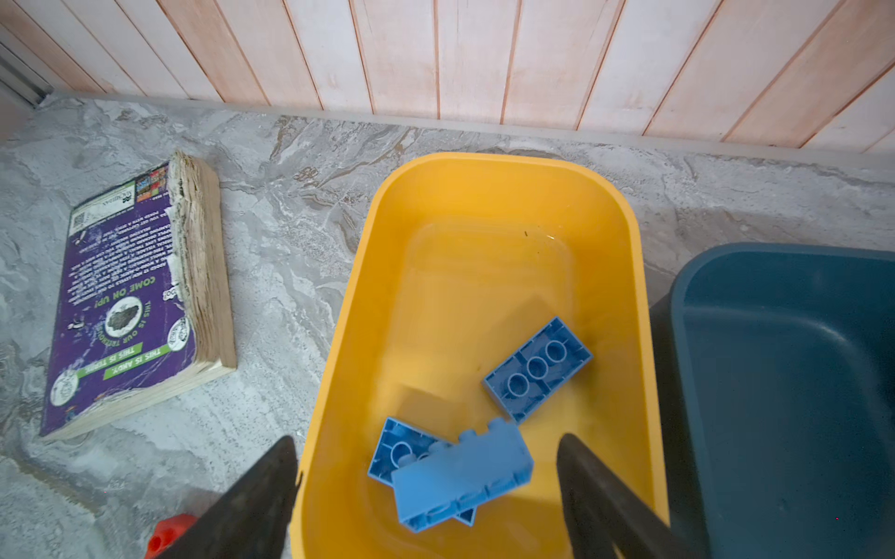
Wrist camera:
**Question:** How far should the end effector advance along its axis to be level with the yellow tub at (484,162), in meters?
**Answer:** 0.162m.

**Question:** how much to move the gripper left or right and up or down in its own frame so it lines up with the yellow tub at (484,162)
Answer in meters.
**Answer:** Right by 0.043m, up by 0.055m.

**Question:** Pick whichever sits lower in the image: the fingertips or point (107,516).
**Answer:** Point (107,516).

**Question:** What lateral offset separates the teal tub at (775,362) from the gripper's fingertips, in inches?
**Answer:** Right by 9.1in.

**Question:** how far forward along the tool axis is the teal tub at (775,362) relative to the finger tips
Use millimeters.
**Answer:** 94mm.

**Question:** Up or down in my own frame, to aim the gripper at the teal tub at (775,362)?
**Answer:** Down.

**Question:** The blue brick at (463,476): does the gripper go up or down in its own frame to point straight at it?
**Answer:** Down.

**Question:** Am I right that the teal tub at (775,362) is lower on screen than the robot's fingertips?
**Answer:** No.

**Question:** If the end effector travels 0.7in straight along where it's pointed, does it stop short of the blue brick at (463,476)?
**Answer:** Yes.

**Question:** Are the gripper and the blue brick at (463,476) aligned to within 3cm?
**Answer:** No.

